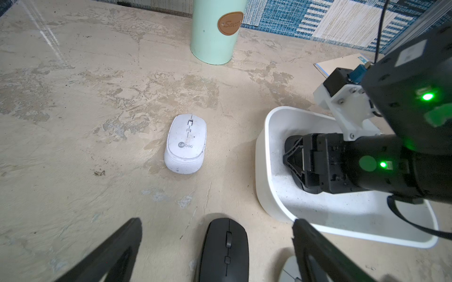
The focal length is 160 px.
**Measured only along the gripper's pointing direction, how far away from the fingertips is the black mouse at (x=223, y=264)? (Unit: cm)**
3.1 cm

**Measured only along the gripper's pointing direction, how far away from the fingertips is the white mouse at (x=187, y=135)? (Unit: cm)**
14.6 cm

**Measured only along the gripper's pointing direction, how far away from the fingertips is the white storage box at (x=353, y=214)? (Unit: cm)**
11.2 cm

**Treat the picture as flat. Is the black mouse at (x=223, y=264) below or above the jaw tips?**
below

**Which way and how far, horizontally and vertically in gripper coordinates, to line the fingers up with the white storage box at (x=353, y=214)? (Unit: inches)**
right: 8.6 in and down: 5.2 in

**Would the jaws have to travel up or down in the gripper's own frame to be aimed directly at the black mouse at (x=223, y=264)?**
down

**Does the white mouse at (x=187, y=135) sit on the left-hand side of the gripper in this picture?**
yes

